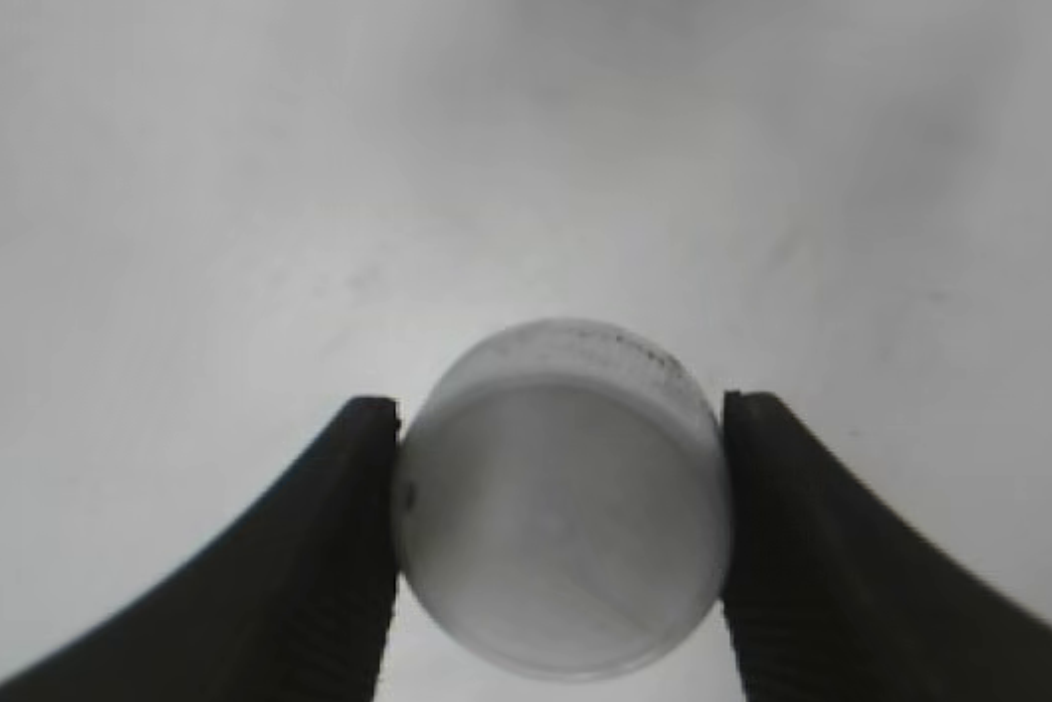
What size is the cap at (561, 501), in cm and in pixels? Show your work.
Actual size ~ 4.0 cm
Endpoints: (561, 321), (561, 679)
Size in the image = 679 - 321 = 358 px
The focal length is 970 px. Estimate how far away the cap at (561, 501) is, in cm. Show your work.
Depth = focal length * actual size / size in the image = 970 * 4.0 / 358 = 10.8 cm
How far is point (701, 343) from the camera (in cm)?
21.1
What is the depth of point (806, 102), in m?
0.198
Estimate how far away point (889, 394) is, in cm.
21.4
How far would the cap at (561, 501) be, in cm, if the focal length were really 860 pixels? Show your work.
Depth = focal length * actual size / size in the image = 860 * 4.0 / 358 = 9.6 cm
